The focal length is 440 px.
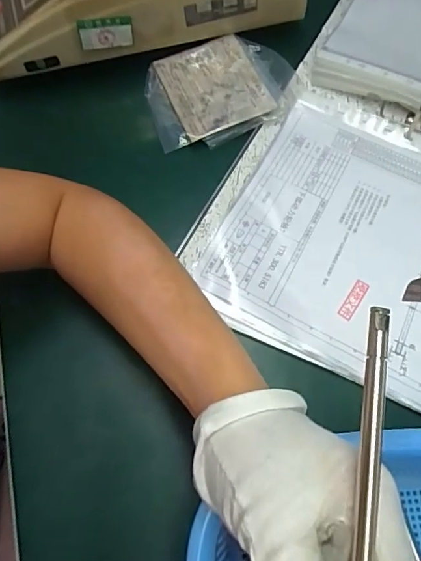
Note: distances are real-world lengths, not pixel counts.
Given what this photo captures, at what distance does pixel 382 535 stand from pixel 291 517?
0.032 metres

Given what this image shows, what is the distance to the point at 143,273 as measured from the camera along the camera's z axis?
261 millimetres

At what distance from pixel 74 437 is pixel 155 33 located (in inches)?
13.61

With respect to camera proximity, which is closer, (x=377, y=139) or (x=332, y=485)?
(x=332, y=485)

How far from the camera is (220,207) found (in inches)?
14.83

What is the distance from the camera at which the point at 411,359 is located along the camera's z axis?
31.8 cm

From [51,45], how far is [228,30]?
169mm

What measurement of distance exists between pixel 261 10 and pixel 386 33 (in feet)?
0.427

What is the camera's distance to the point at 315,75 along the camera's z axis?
0.411 meters

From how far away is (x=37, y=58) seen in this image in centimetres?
38.5

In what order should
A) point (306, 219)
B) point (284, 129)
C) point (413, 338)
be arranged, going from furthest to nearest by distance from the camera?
point (284, 129) > point (306, 219) > point (413, 338)

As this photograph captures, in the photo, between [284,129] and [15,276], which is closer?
[15,276]

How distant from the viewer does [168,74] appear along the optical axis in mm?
414

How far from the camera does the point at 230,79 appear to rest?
40.6 cm

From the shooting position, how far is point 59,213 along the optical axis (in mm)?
288

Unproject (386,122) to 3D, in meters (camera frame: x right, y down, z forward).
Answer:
(0.169, -0.152, 0.390)

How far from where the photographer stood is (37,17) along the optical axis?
356mm

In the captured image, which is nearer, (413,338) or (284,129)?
(413,338)

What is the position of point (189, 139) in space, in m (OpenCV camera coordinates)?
(-0.019, -0.131, 0.394)

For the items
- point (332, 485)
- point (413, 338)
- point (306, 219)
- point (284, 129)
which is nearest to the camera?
point (332, 485)

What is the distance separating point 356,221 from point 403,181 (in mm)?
62

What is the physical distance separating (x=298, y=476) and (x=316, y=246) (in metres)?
0.212

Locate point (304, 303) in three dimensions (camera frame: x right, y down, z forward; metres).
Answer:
(0.072, 0.016, 0.335)
